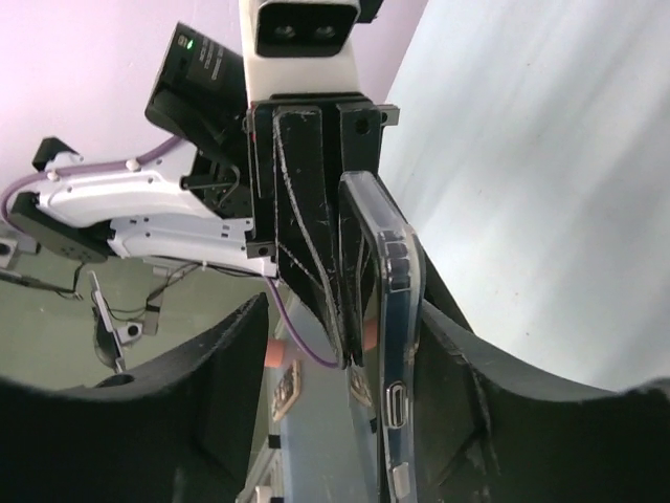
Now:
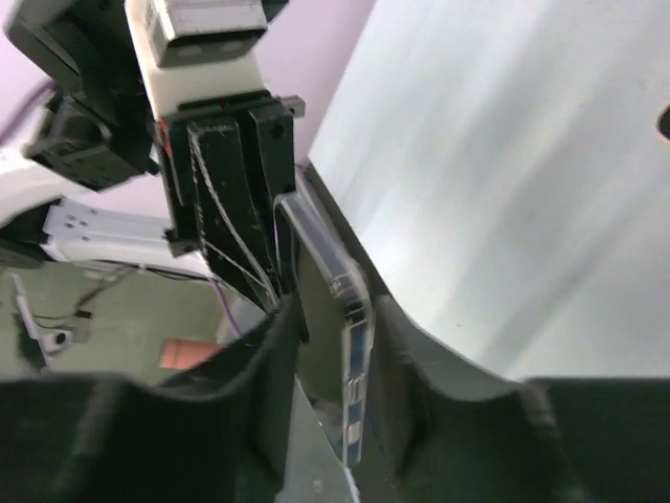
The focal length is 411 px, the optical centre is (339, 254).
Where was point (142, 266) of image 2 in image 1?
[205, 263]
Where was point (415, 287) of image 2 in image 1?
[477, 290]
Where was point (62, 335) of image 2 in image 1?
[134, 328]
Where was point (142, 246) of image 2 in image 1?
[205, 244]
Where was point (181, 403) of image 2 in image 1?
on the gripper
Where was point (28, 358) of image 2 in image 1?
[103, 349]
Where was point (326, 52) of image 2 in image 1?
[383, 45]
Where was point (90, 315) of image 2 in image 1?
[159, 310]
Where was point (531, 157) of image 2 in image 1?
[614, 147]
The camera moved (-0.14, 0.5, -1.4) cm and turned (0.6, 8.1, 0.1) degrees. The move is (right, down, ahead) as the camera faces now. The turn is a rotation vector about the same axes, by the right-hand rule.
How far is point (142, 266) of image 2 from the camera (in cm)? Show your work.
Match in image 1: (205, 263)
Lens distortion: small
With the camera's turn undone = (205, 263) rotated by (-0.6, -8.1, -0.1) degrees = (137, 268)
Disparity in x = 137 - 142 = -5 px, too small to triangulate
Depth by eye ≈ 82.8 cm
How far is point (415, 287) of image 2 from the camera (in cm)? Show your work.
Match in image 1: (477, 290)
Lens distortion: small
With the camera's turn undone = (477, 290) rotated by (-0.6, -8.1, -0.1) degrees = (415, 293)
Disparity in y = 293 - 287 = 6 px, too small to triangulate
Depth by eye ≈ 40.7 cm
